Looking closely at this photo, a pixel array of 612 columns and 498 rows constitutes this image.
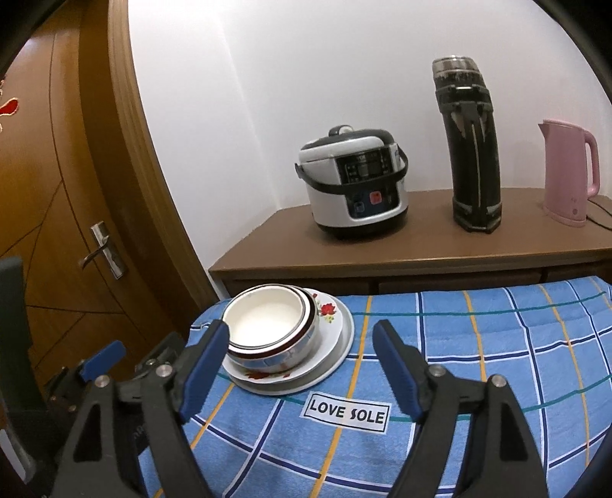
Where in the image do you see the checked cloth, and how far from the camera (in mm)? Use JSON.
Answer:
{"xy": [478, 345], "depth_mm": 214}

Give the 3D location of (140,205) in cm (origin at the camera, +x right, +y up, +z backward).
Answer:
(-32.5, 11.5, -39.1)

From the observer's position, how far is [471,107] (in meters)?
0.235

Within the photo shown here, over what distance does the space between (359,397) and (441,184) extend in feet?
2.129

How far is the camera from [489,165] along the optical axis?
281 mm

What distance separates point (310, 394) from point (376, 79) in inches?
29.83

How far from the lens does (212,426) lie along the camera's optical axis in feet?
0.736

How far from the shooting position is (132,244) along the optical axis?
0.482 m

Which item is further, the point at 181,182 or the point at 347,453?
the point at 181,182

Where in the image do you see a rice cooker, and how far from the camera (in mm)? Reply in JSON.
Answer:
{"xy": [354, 188], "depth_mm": 384}

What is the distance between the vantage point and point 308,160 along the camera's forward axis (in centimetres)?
41.1

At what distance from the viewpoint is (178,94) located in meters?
0.409

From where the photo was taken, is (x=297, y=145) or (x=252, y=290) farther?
(x=297, y=145)

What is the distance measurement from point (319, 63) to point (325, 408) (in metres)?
0.818

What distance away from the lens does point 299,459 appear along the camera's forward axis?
173 mm

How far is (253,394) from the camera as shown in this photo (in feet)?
0.863

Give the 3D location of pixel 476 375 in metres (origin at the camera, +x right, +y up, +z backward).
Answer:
(0.202, -0.128, -0.185)

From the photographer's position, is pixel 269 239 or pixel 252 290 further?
pixel 269 239

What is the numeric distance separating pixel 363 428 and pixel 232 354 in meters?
0.161
